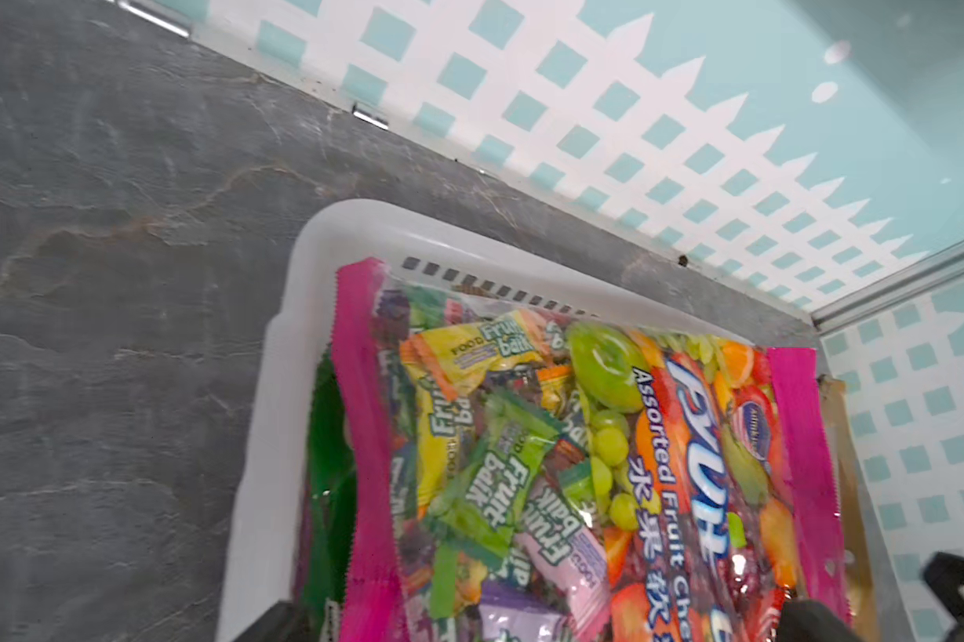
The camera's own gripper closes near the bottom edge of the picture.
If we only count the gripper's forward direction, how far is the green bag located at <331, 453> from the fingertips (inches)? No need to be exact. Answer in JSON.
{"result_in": 4}
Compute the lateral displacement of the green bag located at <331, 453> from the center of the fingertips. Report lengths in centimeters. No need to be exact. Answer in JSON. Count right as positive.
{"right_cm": -7}
